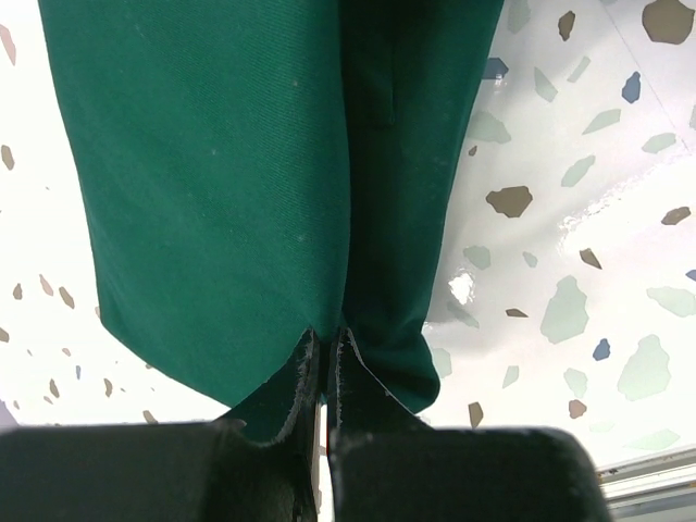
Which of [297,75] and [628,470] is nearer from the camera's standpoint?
[297,75]

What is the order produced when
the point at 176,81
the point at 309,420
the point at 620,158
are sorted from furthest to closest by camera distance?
1. the point at 620,158
2. the point at 176,81
3. the point at 309,420

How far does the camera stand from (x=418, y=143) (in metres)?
0.17

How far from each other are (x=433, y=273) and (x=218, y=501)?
0.531ft

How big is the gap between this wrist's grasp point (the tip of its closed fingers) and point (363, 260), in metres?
0.04

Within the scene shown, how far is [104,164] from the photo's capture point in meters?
0.20

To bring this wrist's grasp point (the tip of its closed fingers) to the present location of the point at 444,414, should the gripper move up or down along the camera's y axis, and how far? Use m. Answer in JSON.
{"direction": "down", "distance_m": 0.062}

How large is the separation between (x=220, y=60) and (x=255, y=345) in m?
0.11

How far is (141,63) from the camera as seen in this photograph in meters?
0.16

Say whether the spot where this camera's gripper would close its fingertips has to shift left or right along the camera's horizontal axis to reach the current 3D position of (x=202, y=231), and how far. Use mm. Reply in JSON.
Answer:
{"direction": "left", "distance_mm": 54}

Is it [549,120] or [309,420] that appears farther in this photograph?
[549,120]

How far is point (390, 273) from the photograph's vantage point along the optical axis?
179 mm

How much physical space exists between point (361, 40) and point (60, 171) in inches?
9.99

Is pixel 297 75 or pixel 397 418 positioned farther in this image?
pixel 297 75

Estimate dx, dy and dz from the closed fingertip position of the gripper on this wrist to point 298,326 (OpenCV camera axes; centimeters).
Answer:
(-1.3, -0.1, 1.1)

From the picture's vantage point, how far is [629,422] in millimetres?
206

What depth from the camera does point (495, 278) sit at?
20.9 centimetres

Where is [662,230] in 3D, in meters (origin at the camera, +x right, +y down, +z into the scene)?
(0.131, -0.015, 0.178)

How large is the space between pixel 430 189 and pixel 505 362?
4.14 inches

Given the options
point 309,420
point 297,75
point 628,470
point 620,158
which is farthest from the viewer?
point 628,470

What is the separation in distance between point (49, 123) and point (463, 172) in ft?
0.92

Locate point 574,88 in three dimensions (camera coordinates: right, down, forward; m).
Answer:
(0.092, -0.073, 0.175)

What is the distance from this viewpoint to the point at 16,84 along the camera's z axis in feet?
0.94

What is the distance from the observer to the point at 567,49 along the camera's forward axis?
0.17 metres

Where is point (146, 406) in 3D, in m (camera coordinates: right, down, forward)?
(-0.168, 0.114, 0.338)

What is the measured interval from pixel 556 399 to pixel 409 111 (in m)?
0.16

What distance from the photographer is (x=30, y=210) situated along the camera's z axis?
0.32 meters
